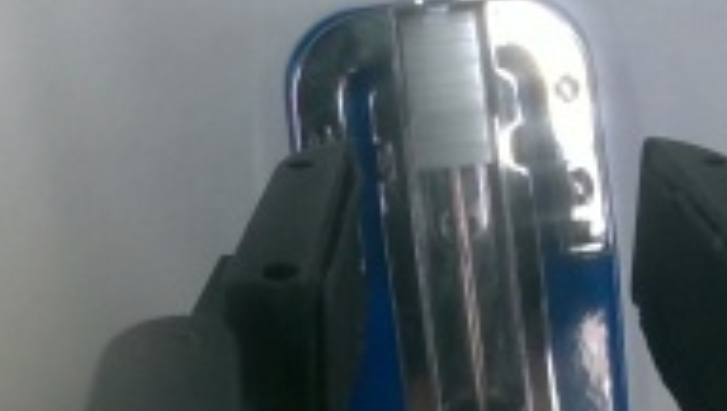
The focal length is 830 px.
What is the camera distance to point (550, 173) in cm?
14.1

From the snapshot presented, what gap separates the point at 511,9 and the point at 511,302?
51mm

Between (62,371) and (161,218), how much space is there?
0.114 feet

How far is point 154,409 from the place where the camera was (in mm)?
63

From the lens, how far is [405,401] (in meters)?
0.138

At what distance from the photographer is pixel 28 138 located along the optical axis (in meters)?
0.166

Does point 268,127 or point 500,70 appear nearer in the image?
point 500,70

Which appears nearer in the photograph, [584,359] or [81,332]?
[584,359]

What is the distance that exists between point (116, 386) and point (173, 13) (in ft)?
0.367

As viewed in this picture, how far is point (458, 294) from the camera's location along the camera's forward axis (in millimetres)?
129

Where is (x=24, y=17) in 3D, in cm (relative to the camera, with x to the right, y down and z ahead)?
(-6.6, -3.7, 16.6)

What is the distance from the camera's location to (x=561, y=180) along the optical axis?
0.466ft

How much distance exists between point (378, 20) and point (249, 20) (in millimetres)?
32

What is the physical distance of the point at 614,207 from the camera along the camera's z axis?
0.515 ft

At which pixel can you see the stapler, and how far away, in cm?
[466, 272], 12.9 cm

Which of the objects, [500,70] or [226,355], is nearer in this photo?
[226,355]

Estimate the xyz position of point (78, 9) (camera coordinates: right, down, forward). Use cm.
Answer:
(-5.6, -3.9, 16.5)

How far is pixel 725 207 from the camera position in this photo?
0.079 m
